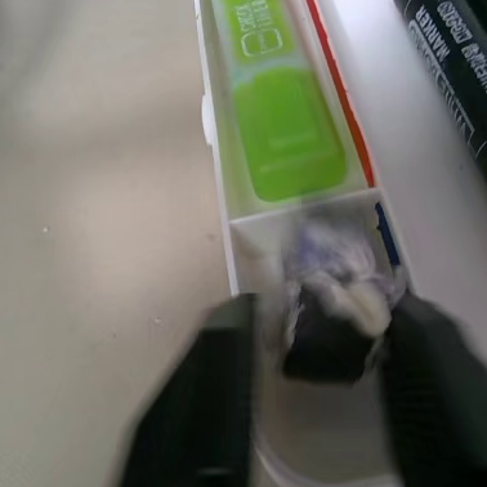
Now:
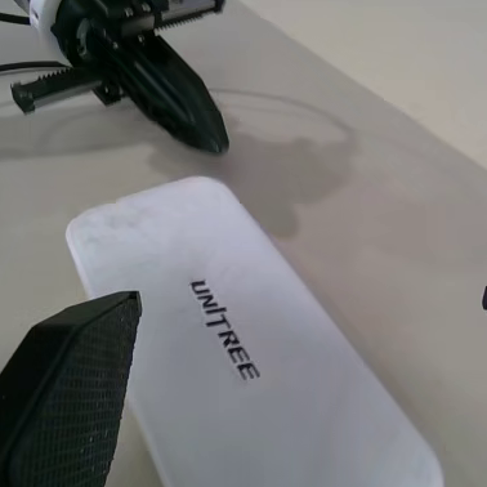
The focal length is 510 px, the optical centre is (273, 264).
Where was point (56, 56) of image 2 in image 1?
out of view
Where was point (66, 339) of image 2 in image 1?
on the gripper
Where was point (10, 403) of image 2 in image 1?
on the gripper
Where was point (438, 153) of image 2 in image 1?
out of view
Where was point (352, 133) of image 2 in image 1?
out of view
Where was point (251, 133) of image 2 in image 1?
out of view
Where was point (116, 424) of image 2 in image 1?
on the gripper
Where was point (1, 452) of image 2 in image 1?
on the gripper
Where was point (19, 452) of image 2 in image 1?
on the gripper
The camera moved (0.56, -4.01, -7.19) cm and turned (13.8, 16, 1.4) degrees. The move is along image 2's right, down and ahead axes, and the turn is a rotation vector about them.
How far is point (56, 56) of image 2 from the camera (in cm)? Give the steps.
In image 1: out of view, so can't triangulate
Depth by eye ≈ 27.2 cm
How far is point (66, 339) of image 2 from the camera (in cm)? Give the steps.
In image 1: it moves with the camera, so can't triangulate
Depth by eye ≈ 7.2 cm
